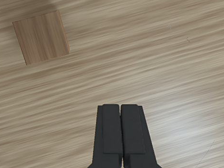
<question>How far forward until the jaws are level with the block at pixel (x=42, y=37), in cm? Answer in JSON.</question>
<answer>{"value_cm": 4.9}</answer>
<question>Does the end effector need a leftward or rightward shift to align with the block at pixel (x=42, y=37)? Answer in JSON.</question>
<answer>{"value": "left"}</answer>
